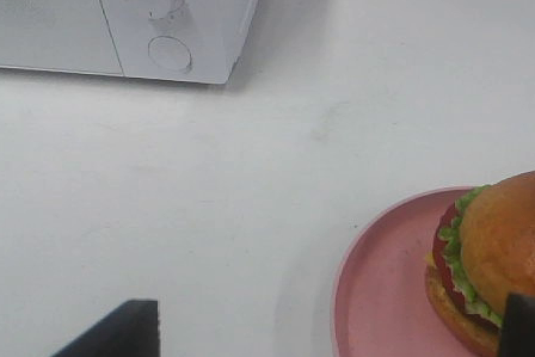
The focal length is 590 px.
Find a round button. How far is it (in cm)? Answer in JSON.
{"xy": [168, 53], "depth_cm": 50.0}
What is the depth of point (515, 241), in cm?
31.1
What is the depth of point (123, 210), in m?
0.449
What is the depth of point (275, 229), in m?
0.440
